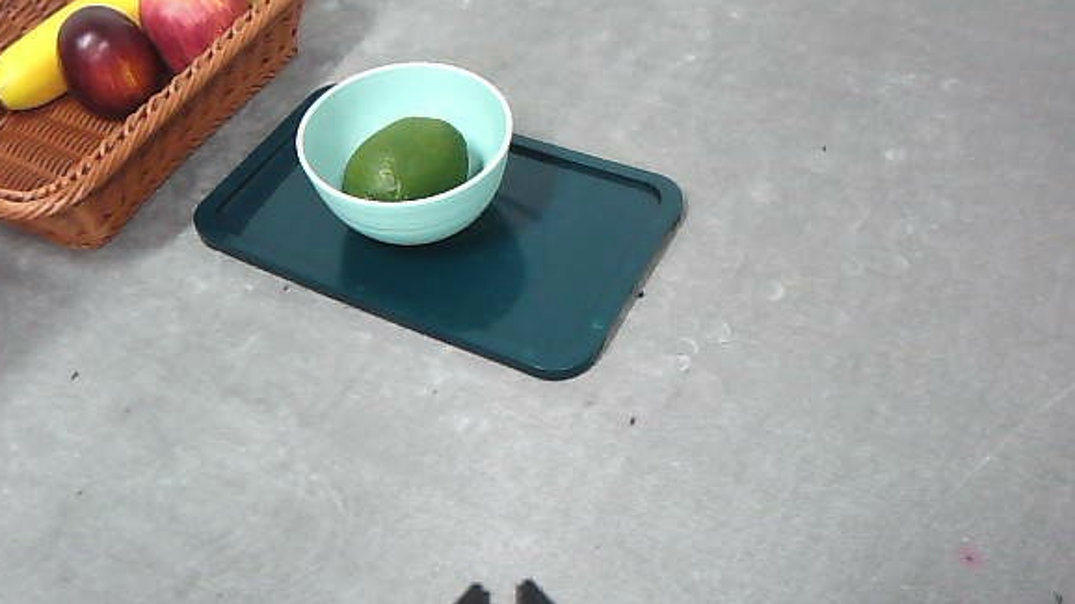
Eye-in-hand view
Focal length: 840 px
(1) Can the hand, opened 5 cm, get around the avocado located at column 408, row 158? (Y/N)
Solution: N
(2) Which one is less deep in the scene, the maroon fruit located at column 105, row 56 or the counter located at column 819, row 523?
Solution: the counter
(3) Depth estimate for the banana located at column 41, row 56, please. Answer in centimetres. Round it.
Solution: 55 cm
